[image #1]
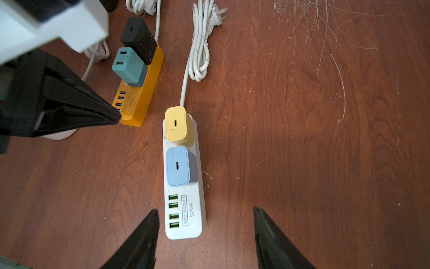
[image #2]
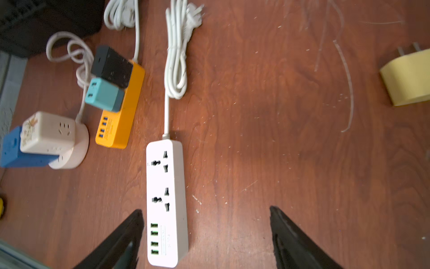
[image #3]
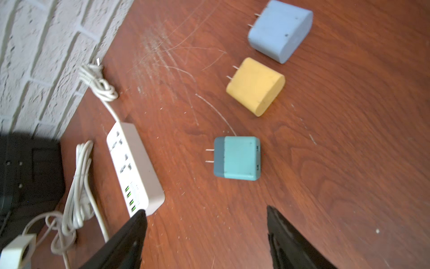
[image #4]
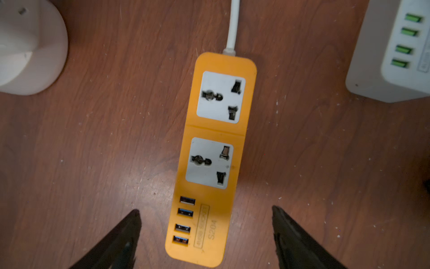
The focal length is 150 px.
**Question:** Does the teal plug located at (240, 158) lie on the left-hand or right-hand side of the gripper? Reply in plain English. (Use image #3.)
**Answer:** Aligning the TCP with the teal plug located at (240, 158) requires a shift to the right.

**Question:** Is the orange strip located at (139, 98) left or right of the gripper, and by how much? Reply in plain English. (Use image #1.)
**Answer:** To be in line with the orange strip located at (139, 98), the fingertips should slide 12.5 cm left.

